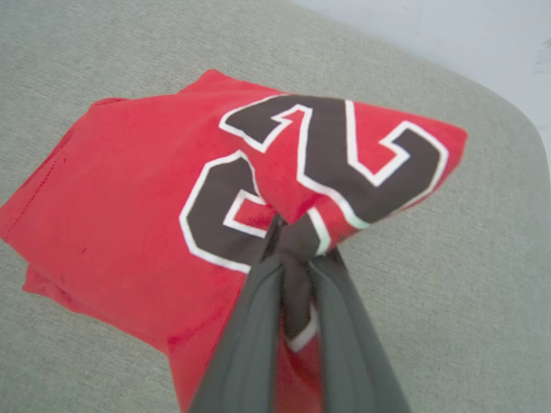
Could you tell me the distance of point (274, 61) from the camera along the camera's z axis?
27.8 cm

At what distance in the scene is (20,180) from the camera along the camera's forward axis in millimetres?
205

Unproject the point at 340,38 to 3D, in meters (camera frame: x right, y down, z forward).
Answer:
(0.074, -0.195, 0.314)

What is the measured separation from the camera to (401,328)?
209 millimetres

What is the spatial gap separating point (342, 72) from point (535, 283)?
283mm

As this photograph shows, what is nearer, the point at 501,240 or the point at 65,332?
the point at 65,332

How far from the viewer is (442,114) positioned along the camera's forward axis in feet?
0.96

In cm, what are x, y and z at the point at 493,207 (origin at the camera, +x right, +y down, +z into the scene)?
(21.6, 0.1, 26.1)

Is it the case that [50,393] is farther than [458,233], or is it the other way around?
[458,233]

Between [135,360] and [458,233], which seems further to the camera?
[458,233]

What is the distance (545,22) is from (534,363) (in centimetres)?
44.7

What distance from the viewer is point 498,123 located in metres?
0.31

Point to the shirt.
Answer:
(119, 201)

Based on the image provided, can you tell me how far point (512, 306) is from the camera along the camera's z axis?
23.2 cm

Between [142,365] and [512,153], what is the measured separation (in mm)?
407

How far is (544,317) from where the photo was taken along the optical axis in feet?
0.78

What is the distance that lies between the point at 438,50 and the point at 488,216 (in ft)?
1.10

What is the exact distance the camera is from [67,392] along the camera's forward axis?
0.583ft
